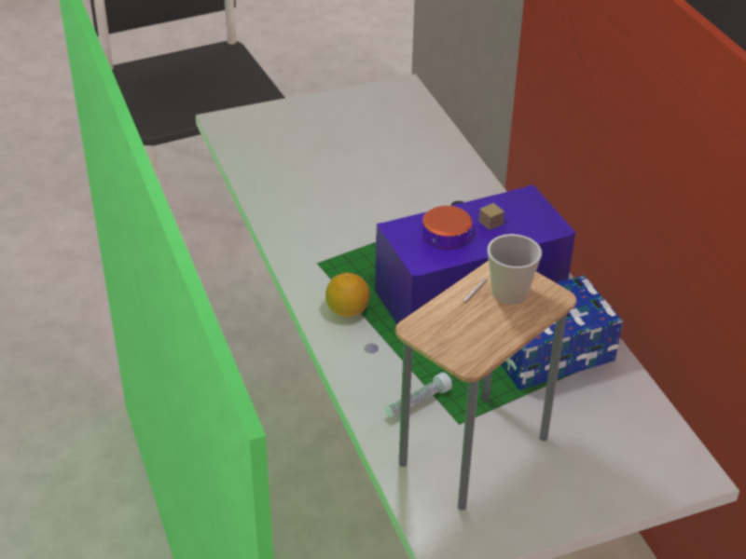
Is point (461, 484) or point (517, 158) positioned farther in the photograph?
point (517, 158)

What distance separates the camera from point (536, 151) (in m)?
2.990

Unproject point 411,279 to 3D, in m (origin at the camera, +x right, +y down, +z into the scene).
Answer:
(0.065, -0.001, 2.083)

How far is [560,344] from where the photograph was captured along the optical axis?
1.869 m

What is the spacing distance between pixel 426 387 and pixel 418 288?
0.548 feet

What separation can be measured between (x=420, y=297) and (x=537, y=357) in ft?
0.728

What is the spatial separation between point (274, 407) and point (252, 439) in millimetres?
1776

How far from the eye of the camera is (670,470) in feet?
6.446

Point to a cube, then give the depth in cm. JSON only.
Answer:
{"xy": [491, 216], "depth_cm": 215.6}

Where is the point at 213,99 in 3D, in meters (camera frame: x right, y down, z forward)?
(-0.448, -0.505, 3.491)

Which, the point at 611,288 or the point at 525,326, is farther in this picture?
the point at 611,288

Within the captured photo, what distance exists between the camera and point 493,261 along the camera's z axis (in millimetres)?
1769

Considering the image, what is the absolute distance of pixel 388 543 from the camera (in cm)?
288.7

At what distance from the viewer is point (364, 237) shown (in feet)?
7.905

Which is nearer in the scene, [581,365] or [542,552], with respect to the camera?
[542,552]

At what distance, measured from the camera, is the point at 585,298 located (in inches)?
83.91

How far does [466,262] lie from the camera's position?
2.106 metres

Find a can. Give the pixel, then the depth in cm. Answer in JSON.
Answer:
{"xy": [447, 226], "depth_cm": 212.3}

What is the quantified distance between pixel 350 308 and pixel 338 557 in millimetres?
890
